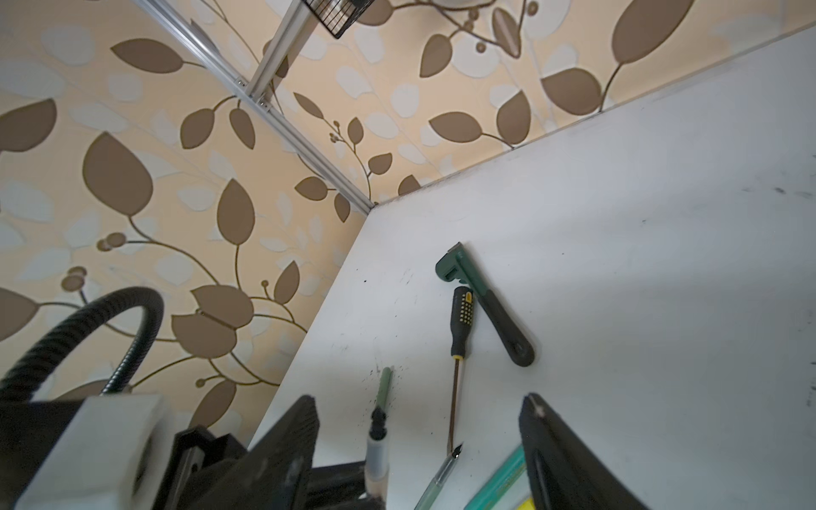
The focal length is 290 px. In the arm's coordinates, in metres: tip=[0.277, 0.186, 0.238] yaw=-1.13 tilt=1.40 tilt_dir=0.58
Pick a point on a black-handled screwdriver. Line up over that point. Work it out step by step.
Black-handled screwdriver: at (463, 294)
Where the gripper would land: below the image
Offset right in the image: about -0.072 m
Offset up in the image: about 0.225 m
Image right, in the arm's axes = (cos(yaw), sin(yaw)) = (cos(-1.13), sin(-1.13)) = (0.427, -0.904)
Image up, in the arm's axes = (-sin(yaw), cos(yaw)) = (0.904, 0.427)
Move = offset right * image right + offset up * image up = -0.072 * (0.427, -0.904) + 0.225 * (0.904, 0.427) = (0.173, 0.161) m
Goal = tip + move = (0.277, 0.186) + (0.173, 0.161) = (0.450, 0.347) m
Length of the move = sqrt(0.173^2 + 0.161^2) = 0.236 m
Lined up to begin with (within 0.02 m)? 0.236 >= 0.02, so no
